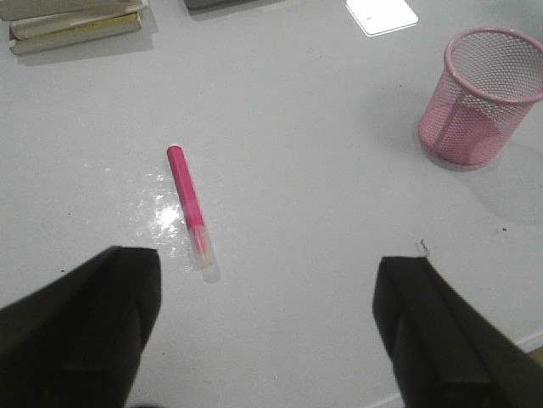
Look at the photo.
Quick one: depth of the spot at pixel (464, 206)?
Answer: From where the picture was taken, the spot at pixel (464, 206) is about 38.6 centimeters away.
dist the spot at pixel (17, 158) to the spot at pixel (344, 146)?
Answer: The estimated distance from the spot at pixel (344, 146) to the spot at pixel (17, 158) is 33.2 centimeters.
Please tell me the depth of the spot at pixel (474, 138) as seen from the camera.
Answer: Relative to the camera, the spot at pixel (474, 138) sits at a depth of 36.9 centimeters.
Depth of the spot at pixel (25, 111) from the viewer?
Answer: Along the camera's viewing axis, the spot at pixel (25, 111) is 45.8 centimeters out.
Distance of the spot at pixel (426, 205) from camera < 70 centimeters? Reply YES or NO.
Answer: YES
I want to know how far the spot at pixel (344, 146) is from the camera.
Answer: The spot at pixel (344, 146) appears at a camera distance of 42.4 centimeters.
